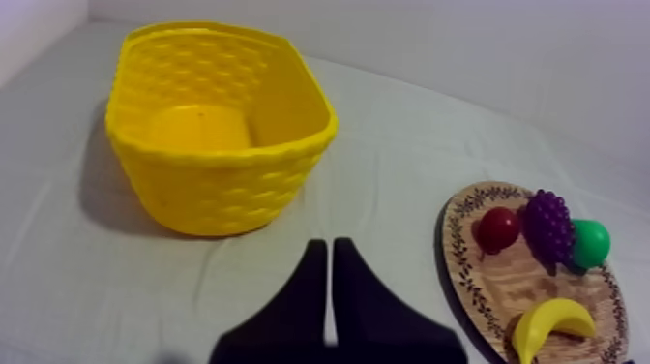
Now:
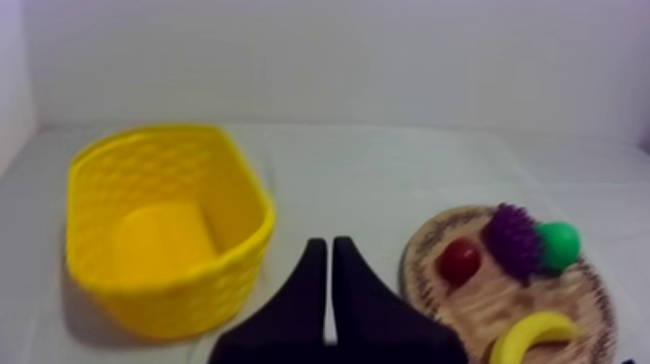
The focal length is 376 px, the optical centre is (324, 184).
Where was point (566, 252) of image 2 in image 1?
[596, 251]
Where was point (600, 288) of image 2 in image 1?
[617, 298]
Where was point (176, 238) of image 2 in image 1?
[216, 140]
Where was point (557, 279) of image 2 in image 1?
[581, 277]
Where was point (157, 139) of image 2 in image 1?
[221, 37]
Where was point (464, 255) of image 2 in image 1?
[505, 222]
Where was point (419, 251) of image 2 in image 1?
[458, 211]
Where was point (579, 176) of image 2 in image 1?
[611, 193]
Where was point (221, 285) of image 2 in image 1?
[268, 180]
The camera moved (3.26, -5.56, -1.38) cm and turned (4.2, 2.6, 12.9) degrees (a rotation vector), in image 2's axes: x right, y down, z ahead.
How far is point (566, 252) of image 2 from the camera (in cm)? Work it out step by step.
Match in image 1: (596, 251)
Lens distortion: too large to triangulate
Depth ~ 43.1 cm
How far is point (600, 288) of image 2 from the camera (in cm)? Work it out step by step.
Match in image 1: (617, 298)
Lens distortion: too large to triangulate
Depth ~ 43.3 cm
